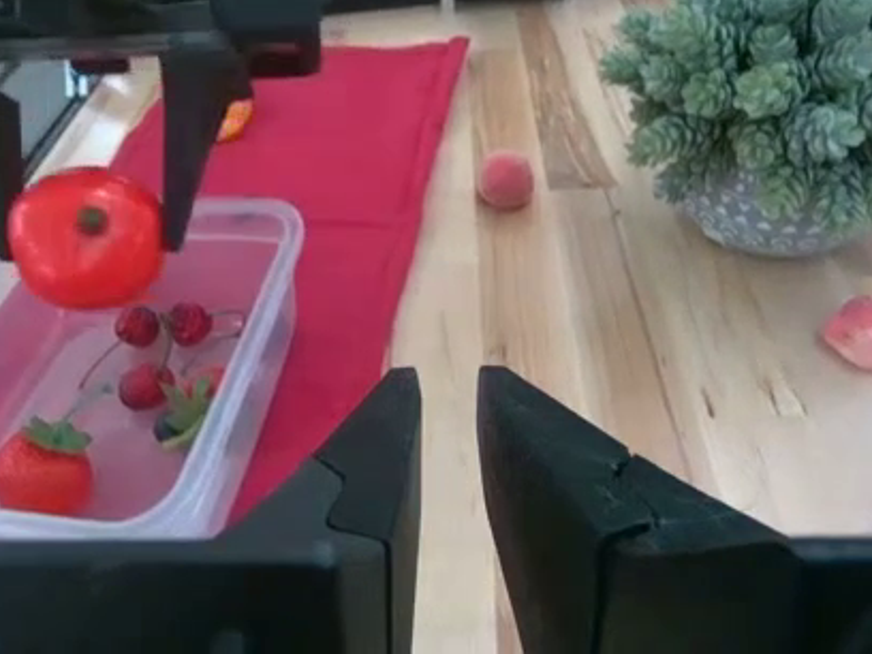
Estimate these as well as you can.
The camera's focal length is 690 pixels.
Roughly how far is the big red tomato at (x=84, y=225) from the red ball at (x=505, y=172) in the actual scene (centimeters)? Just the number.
23.2

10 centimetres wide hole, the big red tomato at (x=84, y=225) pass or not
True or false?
true

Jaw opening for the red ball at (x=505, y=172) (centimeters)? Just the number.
3.0

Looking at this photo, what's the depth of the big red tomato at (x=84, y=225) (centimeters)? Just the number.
25.2

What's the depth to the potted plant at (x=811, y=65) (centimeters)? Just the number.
26.7

